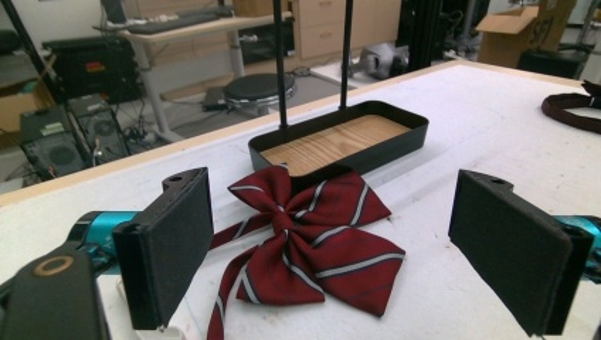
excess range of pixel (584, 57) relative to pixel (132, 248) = 1688 millimetres
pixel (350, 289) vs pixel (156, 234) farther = pixel (350, 289)
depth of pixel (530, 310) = 69 millimetres
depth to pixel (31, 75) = 2362 millimetres
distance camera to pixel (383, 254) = 221 millimetres
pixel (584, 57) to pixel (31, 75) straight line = 3755 millimetres
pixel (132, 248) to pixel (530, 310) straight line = 88 millimetres
